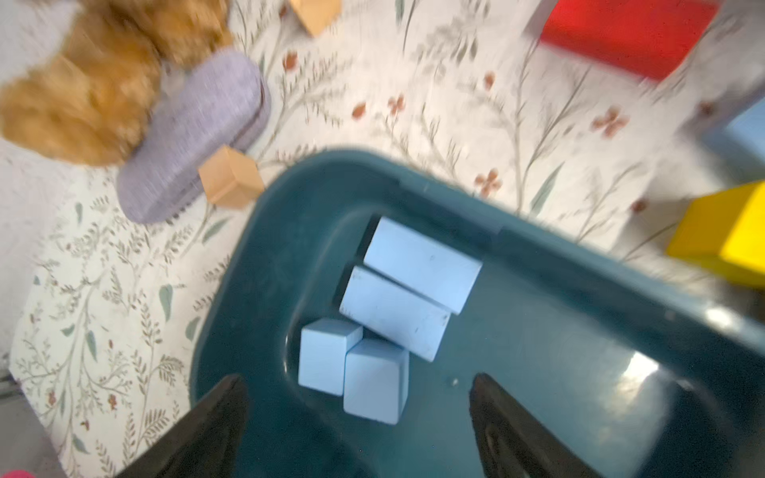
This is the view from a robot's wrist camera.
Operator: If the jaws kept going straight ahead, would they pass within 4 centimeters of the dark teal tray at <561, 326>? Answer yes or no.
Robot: No
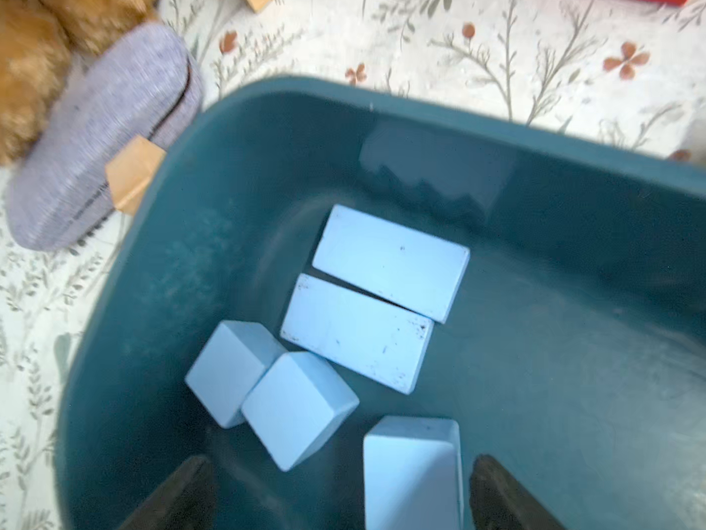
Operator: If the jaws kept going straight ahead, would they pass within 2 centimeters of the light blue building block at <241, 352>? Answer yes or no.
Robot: No
